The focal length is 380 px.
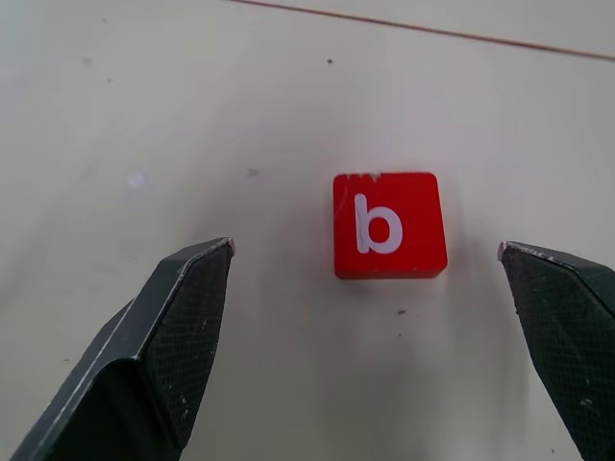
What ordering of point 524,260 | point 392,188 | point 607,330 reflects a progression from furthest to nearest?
point 392,188
point 524,260
point 607,330

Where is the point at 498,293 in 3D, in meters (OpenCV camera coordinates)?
(0.054, 0.017, 0.103)

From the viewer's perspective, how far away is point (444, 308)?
102 millimetres

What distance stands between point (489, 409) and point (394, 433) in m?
0.024

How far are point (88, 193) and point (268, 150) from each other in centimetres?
6.0

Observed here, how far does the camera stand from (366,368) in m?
0.097

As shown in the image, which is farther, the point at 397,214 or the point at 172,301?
the point at 397,214

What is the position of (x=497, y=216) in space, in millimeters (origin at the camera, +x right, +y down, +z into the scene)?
(58, -4, 112)

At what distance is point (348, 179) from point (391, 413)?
64 mm

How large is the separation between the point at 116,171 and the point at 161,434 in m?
0.089

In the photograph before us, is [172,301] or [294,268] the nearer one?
[172,301]

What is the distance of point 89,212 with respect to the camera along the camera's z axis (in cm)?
11.8

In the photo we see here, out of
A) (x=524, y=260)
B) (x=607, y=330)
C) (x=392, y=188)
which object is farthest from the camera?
(x=392, y=188)

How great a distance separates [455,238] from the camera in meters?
0.110

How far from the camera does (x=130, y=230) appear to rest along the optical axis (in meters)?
0.115

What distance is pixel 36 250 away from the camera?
4.45 inches

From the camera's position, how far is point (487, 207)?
11.3 centimetres

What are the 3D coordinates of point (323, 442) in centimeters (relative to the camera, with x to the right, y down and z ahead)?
(0.5, 5.1, 9.0)

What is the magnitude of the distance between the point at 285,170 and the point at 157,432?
8.1 centimetres

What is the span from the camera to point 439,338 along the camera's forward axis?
0.099 metres

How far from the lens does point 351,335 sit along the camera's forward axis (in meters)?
0.100

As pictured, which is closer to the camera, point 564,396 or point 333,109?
point 564,396

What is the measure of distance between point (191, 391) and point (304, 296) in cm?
4.1
